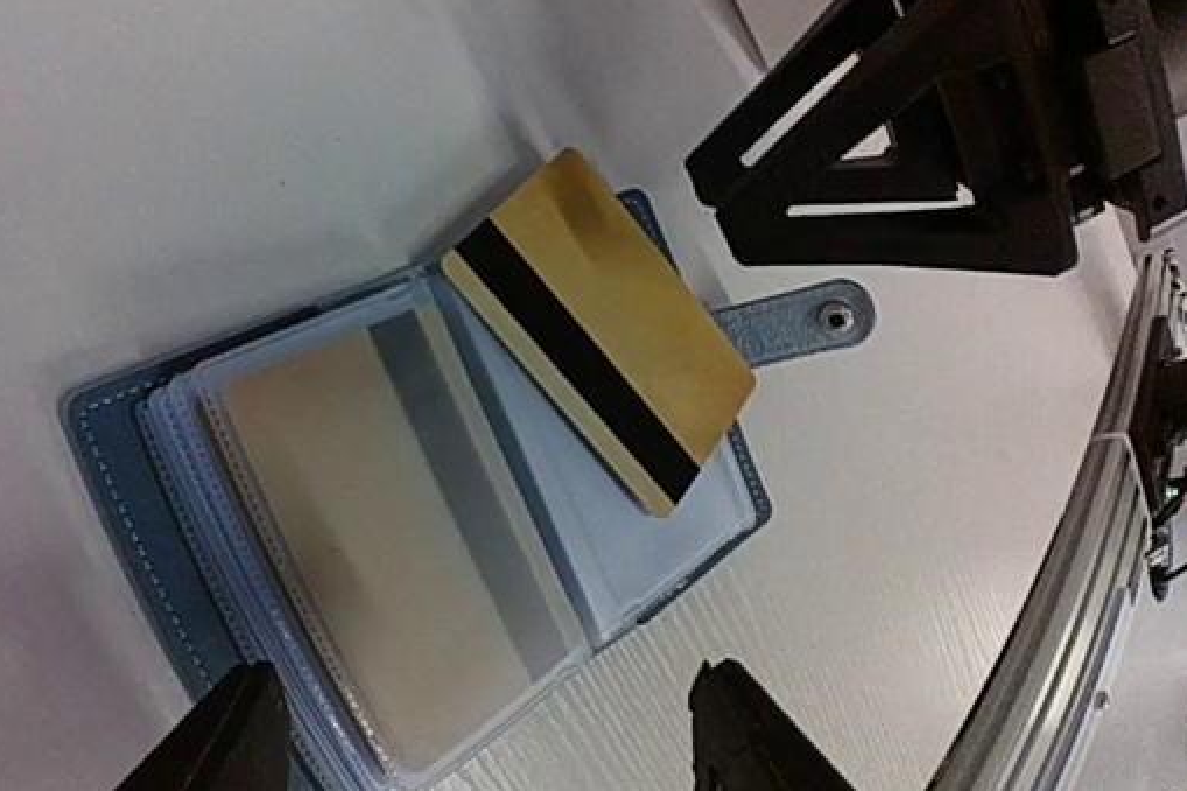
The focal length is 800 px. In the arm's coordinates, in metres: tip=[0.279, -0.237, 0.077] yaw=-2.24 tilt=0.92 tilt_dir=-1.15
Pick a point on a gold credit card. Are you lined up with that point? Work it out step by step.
Gold credit card: at (563, 271)
Where the gripper would land if it went straight down: (325, 660)
Offset right in the image ≈ 0.055 m
Offset up in the image ≈ 0.091 m
Image right, in the arm's axes = (cos(yaw), sin(yaw)) = (cos(-2.24), sin(-2.24)) = (-0.620, -0.784)
Image up, in the arm's axes = (-sin(yaw), cos(yaw)) = (0.784, -0.620)
Move = offset right * image right + offset up * image up = 0.055 * (-0.620, -0.784) + 0.091 * (0.784, -0.620) = (0.037, -0.100) m
Target = tip + move = (0.279, -0.237) + (0.037, -0.100) = (0.316, -0.337) m
Length of the move = sqrt(0.037^2 + (-0.100)^2) = 0.107 m
Lined up (within 0.02 m)? 0.107 >= 0.02, so no
